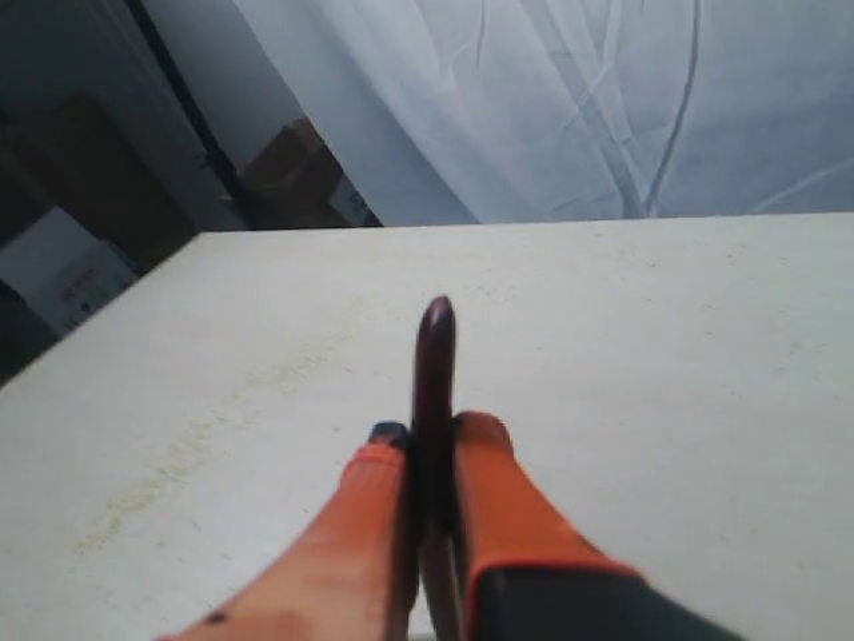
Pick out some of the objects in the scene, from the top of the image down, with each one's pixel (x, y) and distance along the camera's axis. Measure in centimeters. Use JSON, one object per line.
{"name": "white plastic sheet", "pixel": [438, 111], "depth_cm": 70.3}
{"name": "brown cardboard box", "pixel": [74, 152], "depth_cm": 157.1}
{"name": "black metal pole", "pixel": [216, 159], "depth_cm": 91.0}
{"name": "brown cardboard box", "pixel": [300, 183], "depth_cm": 90.7}
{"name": "white box", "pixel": [56, 267], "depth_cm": 136.7}

